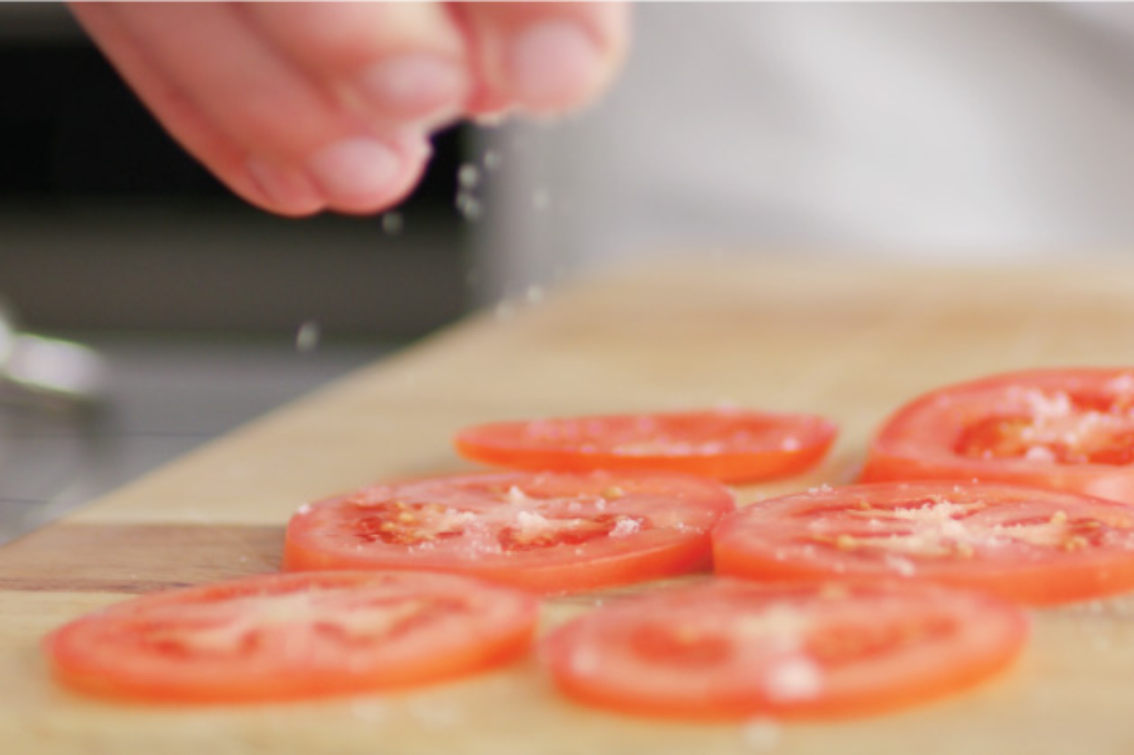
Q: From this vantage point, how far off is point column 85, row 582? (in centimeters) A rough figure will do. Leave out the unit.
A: 38
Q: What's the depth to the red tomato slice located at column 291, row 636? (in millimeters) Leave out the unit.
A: 312
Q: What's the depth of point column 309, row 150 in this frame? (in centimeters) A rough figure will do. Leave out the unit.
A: 30
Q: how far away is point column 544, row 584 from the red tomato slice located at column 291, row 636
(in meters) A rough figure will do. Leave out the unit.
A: 0.05
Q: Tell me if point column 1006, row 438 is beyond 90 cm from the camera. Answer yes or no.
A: no
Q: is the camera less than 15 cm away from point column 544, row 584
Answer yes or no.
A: no
